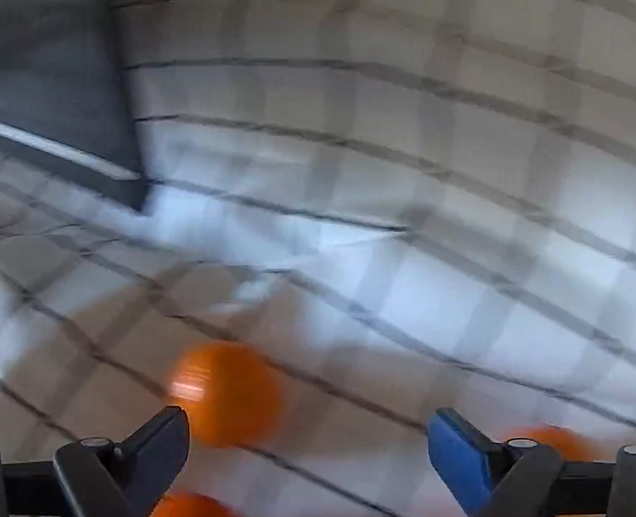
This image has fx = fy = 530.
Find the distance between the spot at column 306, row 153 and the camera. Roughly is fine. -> 9 in
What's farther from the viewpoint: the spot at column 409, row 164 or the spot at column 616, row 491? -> the spot at column 409, row 164
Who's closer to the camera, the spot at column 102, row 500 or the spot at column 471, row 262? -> the spot at column 102, row 500
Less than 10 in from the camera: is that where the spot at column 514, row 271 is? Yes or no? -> yes
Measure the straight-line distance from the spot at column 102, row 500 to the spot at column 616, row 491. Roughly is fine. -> 3 in
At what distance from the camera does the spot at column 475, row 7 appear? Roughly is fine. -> 8 in
